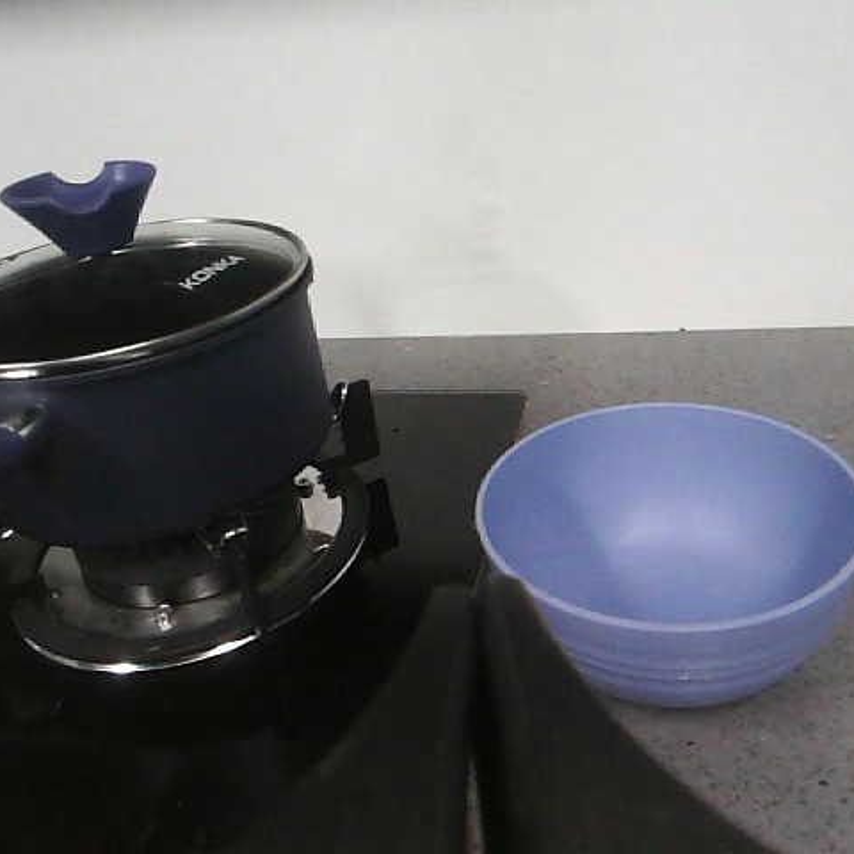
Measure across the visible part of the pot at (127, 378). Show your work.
True span ≈ 16.3 cm
Edges: (120, 162), (120, 543)
Apparent span = 543 - 162 = 381 px
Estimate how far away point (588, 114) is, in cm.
57.8
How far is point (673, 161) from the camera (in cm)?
58.5
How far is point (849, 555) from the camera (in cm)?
30.8
